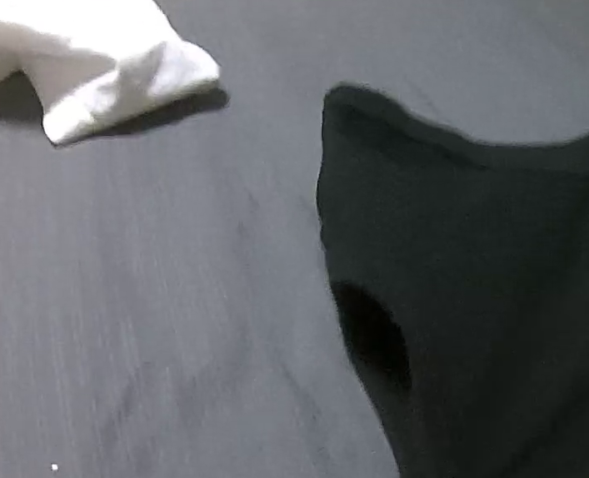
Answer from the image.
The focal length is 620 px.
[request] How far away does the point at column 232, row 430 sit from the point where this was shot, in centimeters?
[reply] 17.3 centimeters
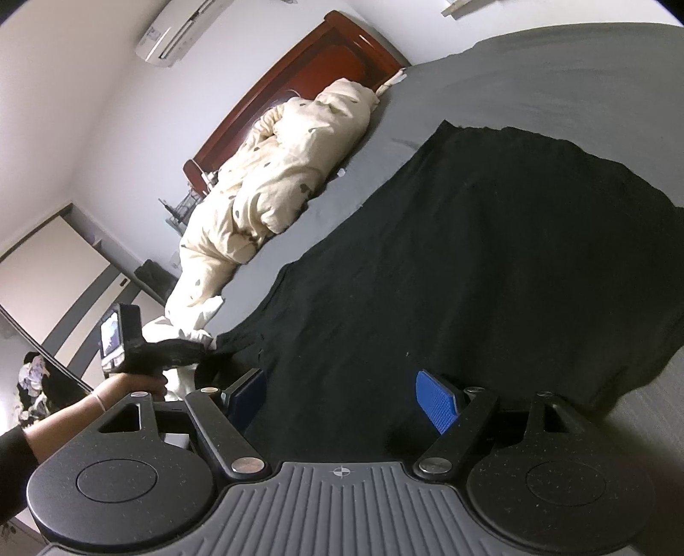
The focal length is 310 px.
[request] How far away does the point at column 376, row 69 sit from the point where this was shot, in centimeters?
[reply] 147.9 centimeters
